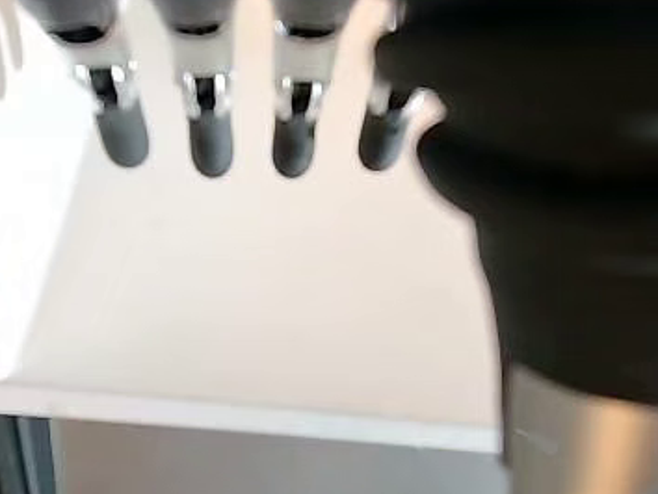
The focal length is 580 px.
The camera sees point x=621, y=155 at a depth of 6.0 cm.
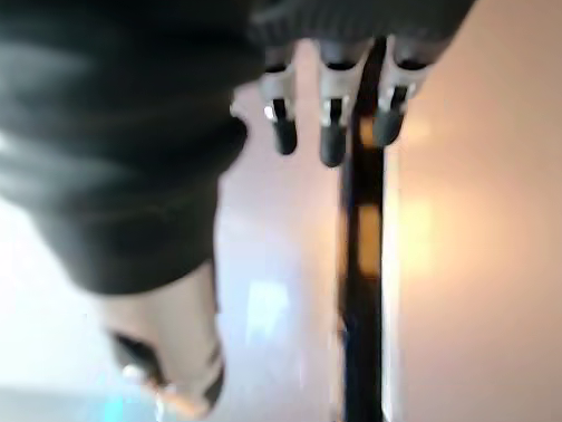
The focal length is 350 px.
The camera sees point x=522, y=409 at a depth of 26.1 cm.
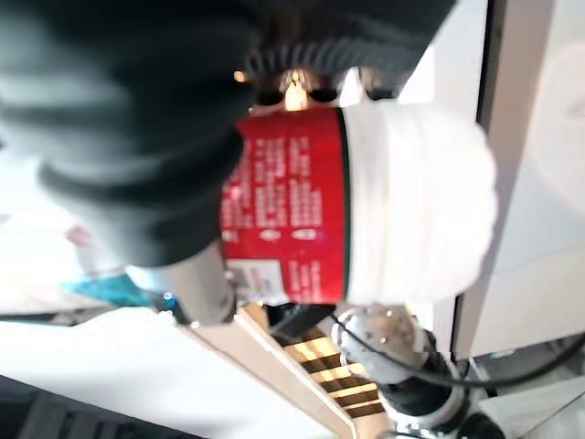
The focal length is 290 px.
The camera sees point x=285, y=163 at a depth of 8.8 cm.
